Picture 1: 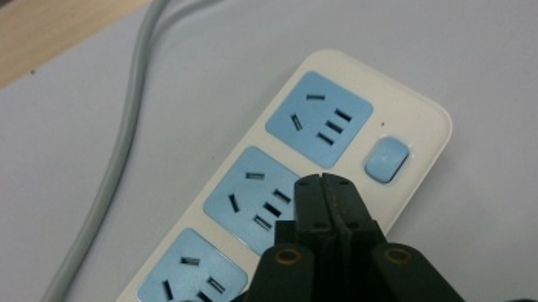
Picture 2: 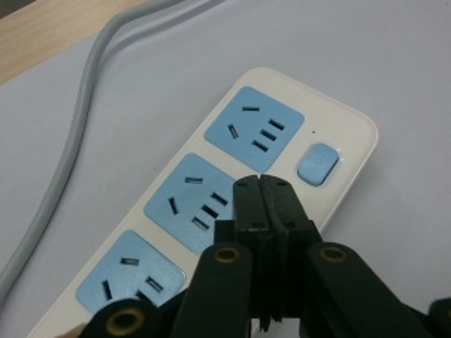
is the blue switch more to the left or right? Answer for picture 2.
right

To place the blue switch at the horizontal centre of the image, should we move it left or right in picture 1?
left

